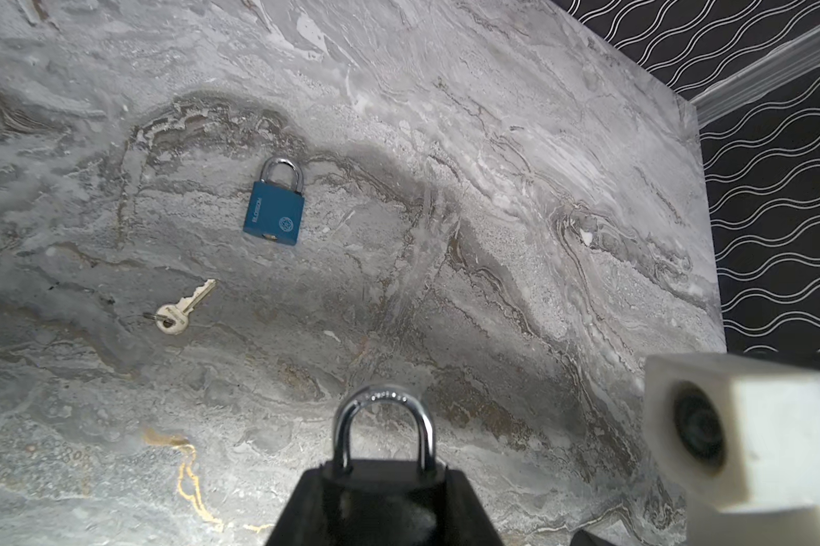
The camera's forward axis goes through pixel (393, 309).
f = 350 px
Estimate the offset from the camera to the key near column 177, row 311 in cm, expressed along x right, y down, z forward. [-13.4, 1.1, 22.5]
